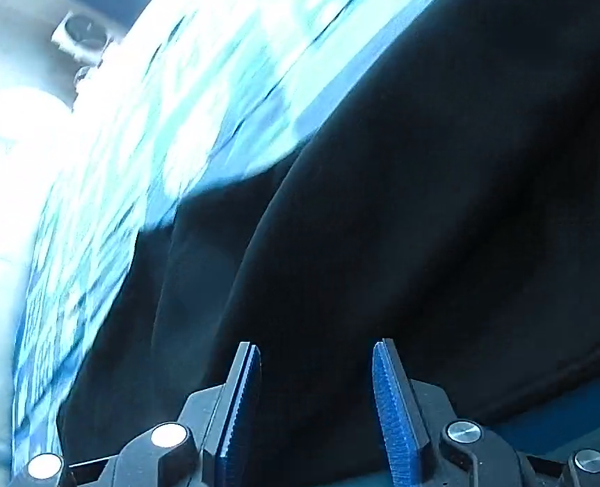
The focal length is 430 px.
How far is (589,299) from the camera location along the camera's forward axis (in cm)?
12.9

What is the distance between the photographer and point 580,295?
0.13 meters

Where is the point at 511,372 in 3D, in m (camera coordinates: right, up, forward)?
(0.081, -0.049, 0.144)

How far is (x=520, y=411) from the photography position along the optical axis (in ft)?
0.45

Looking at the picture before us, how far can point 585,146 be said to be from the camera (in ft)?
0.48

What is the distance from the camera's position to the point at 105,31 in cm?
242.1

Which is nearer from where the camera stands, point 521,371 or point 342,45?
point 521,371

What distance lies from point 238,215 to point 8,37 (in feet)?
9.87

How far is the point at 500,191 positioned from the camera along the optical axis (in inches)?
6.36

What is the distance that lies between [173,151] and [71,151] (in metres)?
1.22

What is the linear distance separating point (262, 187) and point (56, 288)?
0.83 metres

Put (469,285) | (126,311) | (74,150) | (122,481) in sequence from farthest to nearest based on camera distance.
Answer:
(74,150) > (126,311) > (469,285) > (122,481)

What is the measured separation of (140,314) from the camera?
13.96 inches

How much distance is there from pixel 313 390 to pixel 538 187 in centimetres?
14.4

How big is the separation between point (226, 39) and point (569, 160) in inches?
19.35

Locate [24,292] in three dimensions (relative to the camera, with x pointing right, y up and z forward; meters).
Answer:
(-0.909, -0.157, 1.185)

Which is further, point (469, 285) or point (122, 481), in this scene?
point (469, 285)

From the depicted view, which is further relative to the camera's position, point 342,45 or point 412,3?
point 342,45

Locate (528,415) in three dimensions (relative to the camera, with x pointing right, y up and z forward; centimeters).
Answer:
(8.5, -6.5, 13.4)

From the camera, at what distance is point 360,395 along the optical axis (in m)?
0.19

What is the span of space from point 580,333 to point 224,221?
22.6 cm

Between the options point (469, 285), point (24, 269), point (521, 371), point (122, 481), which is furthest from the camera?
point (24, 269)

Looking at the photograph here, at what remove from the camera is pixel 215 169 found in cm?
39.1
